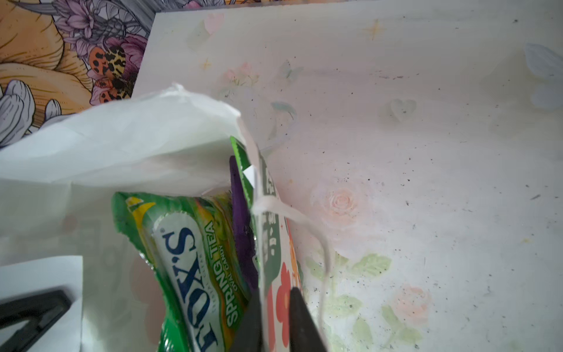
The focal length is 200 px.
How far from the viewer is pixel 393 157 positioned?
0.289 metres

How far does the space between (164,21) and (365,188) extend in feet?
1.931

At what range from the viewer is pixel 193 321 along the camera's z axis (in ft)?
0.332

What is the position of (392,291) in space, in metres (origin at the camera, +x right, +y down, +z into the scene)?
(0.160, 0.134, 0.270)

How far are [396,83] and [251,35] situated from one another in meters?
0.288

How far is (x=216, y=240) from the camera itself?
0.125 m

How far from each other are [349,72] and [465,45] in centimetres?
15.5

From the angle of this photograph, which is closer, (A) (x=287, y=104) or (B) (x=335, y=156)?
(B) (x=335, y=156)

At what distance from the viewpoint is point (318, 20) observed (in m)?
0.357

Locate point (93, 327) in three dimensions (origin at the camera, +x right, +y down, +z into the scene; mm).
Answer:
(-129, 92, 138)

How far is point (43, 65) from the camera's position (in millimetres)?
382

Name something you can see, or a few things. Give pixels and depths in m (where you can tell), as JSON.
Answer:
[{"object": "paper bag", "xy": [121, 146]}, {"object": "green packet", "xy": [194, 268], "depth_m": 0.109}]

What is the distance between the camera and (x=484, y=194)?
9.96 inches

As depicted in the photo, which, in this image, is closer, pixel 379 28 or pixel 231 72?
pixel 379 28

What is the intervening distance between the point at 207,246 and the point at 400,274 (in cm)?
27.2

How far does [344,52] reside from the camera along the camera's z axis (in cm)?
33.4

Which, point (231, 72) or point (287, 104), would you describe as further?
point (231, 72)

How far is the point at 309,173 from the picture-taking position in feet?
1.058
